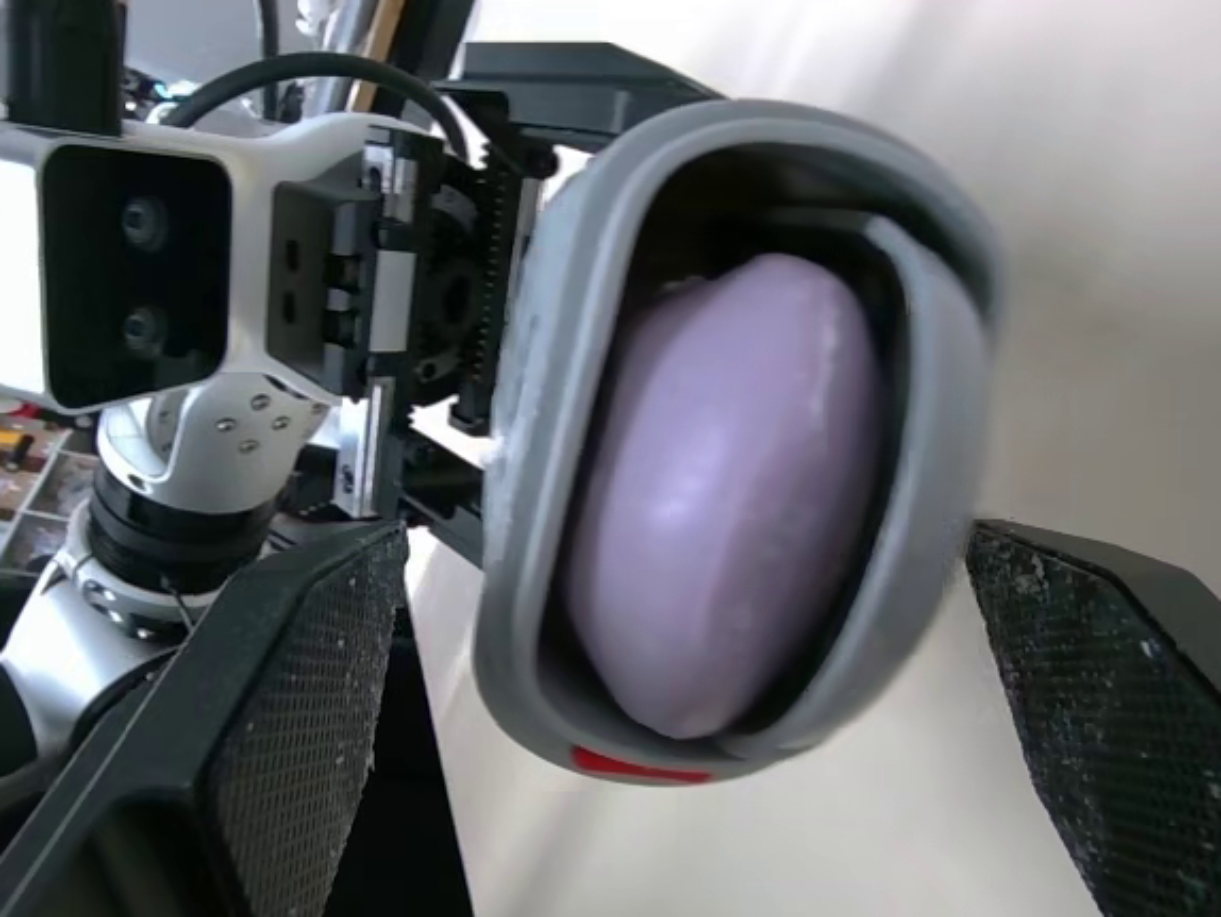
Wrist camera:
Query: I'd like to know the width of the smooth lilac oval soap bar at column 732, row 473.
Result: 1.0 inches
Query: How much does the smooth lilac oval soap bar at column 732, row 473 measure along its longest side?
Result: It measures roughly 1.7 inches.
Query: Distance of the smooth lilac oval soap bar at column 732, row 473 from the lens?
Result: The camera is 2.6 inches from the smooth lilac oval soap bar at column 732, row 473.
